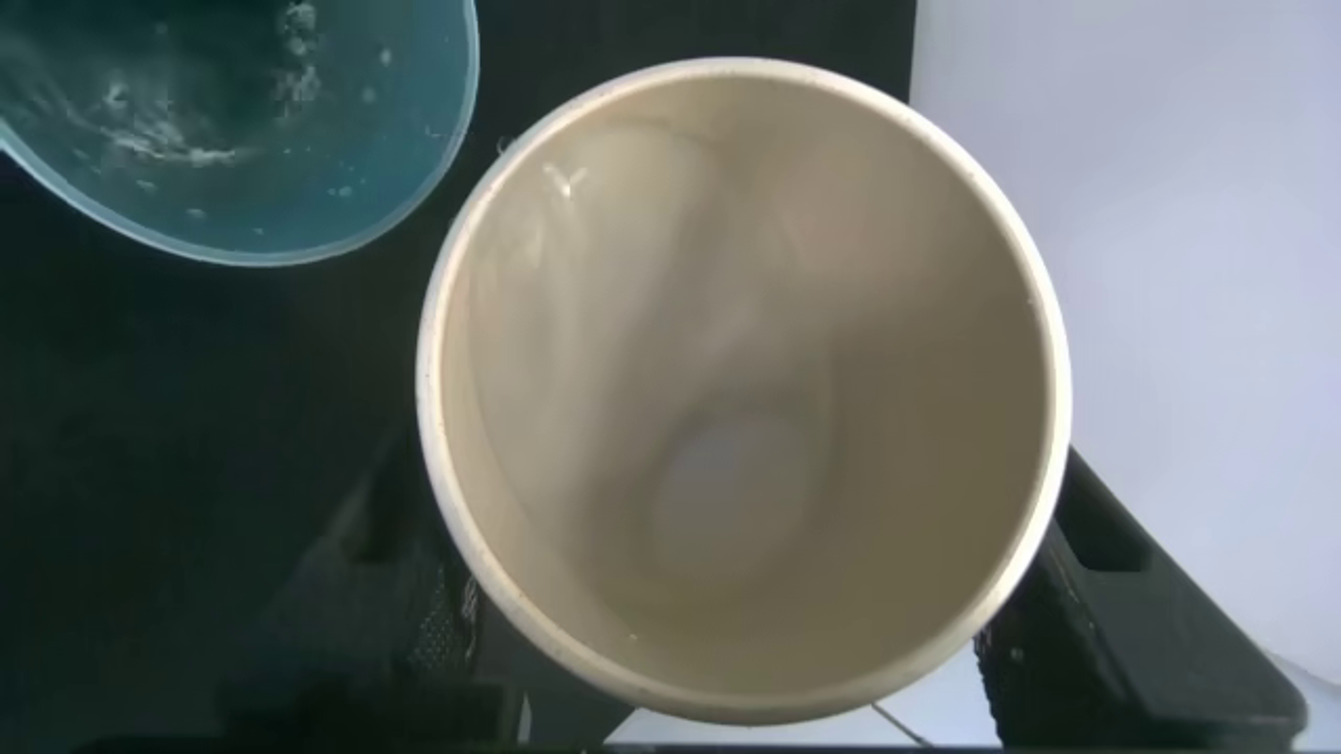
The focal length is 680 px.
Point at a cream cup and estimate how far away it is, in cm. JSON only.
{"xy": [744, 378], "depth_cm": 12.0}
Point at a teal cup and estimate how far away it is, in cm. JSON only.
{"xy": [252, 126], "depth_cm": 17.4}
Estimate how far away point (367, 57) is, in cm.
14.8
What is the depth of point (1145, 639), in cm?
6.8
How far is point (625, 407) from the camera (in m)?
0.116
